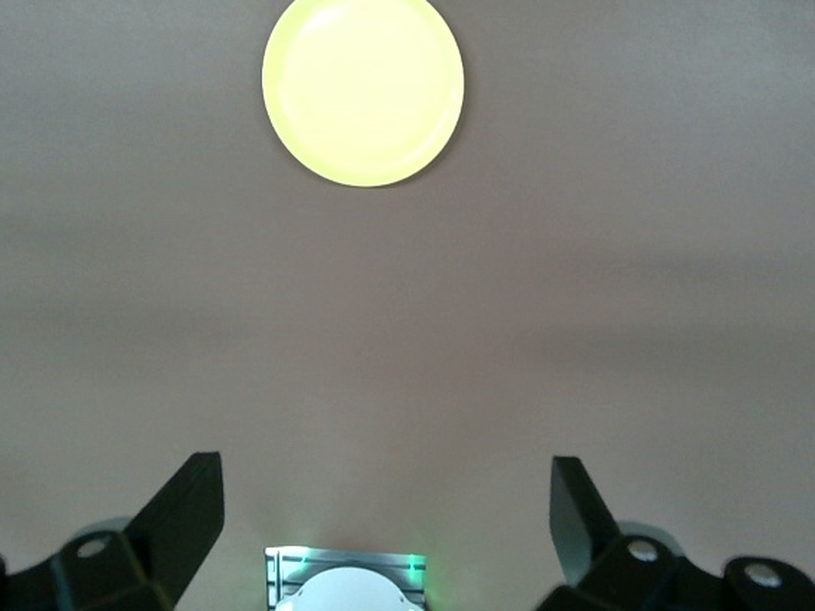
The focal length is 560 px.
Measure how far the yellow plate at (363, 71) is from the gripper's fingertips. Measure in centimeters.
43.3
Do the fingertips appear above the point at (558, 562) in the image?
yes
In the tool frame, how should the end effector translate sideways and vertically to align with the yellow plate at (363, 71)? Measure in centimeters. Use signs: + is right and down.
(-4.7, -20.0)
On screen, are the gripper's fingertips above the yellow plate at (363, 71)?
no
